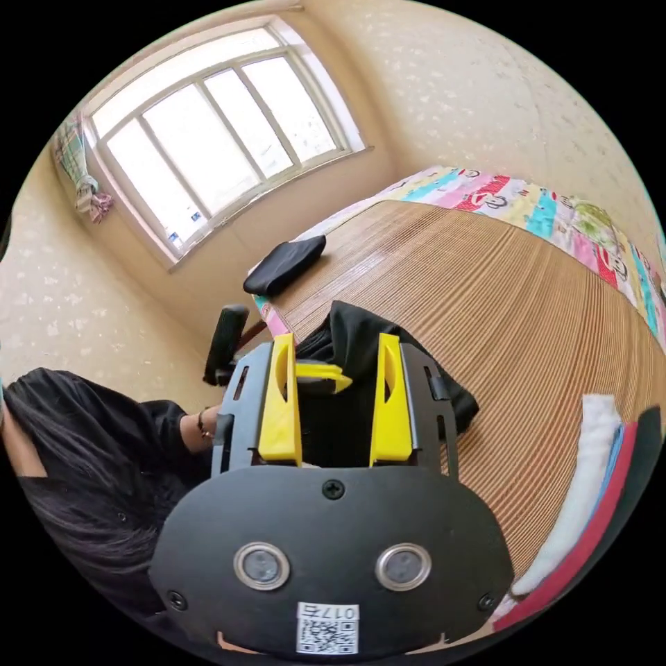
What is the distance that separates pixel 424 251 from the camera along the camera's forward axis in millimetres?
529

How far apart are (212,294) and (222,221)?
1.788 ft

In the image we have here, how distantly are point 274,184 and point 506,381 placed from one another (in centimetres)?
170.9

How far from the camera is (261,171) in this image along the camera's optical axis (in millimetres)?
1102

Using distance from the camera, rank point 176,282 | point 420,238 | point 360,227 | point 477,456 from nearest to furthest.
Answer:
point 477,456
point 420,238
point 360,227
point 176,282

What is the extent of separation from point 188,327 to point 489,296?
1.80m

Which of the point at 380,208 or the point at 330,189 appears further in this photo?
the point at 330,189

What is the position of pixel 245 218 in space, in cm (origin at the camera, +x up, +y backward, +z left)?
(85.4, -114.5, 62.8)

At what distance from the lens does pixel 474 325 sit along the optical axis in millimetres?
340

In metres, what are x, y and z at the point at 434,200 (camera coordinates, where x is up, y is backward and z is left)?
(0.663, -0.718, -0.483)

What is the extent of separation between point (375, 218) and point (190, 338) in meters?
1.52

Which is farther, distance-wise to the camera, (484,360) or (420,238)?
(420,238)

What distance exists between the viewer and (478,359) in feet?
0.99

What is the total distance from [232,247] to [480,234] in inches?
57.19

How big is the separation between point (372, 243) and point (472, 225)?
38.3 centimetres

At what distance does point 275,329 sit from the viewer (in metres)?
0.58

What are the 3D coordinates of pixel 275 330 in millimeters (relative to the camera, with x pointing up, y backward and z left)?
(28, -576, 179)

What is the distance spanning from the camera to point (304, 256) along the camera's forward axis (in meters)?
0.68

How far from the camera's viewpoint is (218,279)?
126.7 cm

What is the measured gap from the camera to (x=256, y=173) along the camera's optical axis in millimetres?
1089

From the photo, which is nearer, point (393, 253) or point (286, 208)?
point (393, 253)

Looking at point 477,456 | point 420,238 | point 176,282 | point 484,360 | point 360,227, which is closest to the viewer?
point 477,456

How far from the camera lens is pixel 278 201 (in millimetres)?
1179
